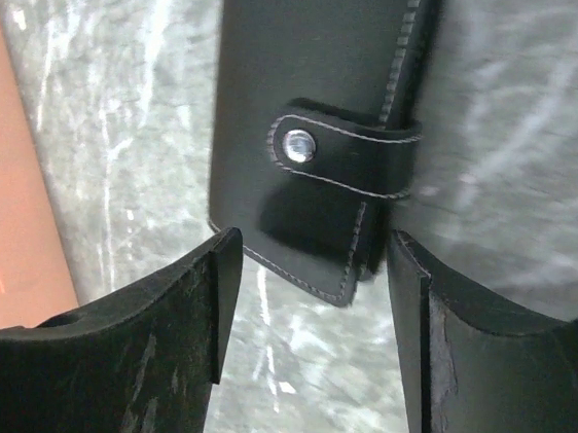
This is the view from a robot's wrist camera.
Fingertips: closer than 5.3 in to the wallet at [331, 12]? Write 1 for yes and 0 for no.
1
